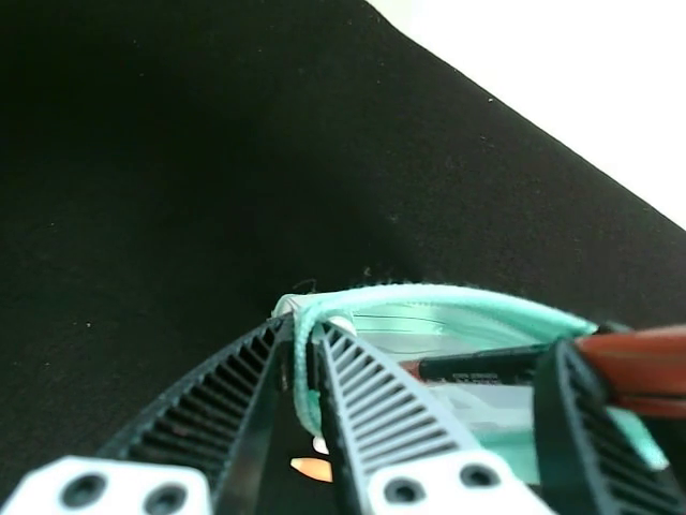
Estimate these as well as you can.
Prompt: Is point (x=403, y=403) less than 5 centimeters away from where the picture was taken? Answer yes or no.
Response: No

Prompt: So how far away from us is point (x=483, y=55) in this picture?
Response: Along the camera's viewing axis, point (x=483, y=55) is 31.4 centimeters out.

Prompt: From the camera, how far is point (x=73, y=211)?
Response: The distance from the camera to point (x=73, y=211) is 25.3 centimeters.

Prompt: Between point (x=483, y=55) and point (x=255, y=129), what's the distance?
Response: From point (x=483, y=55) to point (x=255, y=129) it is 15.6 centimeters.

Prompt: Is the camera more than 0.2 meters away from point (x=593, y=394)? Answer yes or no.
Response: No

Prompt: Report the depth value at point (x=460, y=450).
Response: Point (x=460, y=450) appears at a camera distance of 8.5 centimeters.

